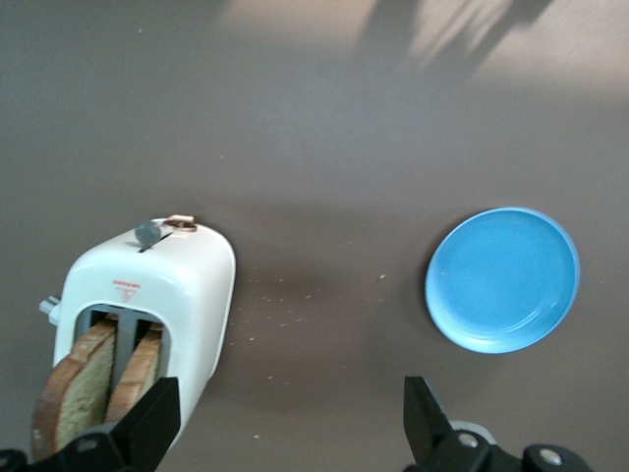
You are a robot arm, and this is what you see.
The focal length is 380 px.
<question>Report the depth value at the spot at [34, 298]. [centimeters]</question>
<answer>51.0 cm</answer>
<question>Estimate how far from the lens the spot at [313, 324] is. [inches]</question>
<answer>20.7 in</answer>
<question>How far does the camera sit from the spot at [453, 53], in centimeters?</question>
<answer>45.5 cm</answer>
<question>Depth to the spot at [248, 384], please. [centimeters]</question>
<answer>54.4 cm</answer>
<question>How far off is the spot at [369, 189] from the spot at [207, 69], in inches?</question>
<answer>9.6 in</answer>
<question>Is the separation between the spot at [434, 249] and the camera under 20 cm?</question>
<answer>No</answer>
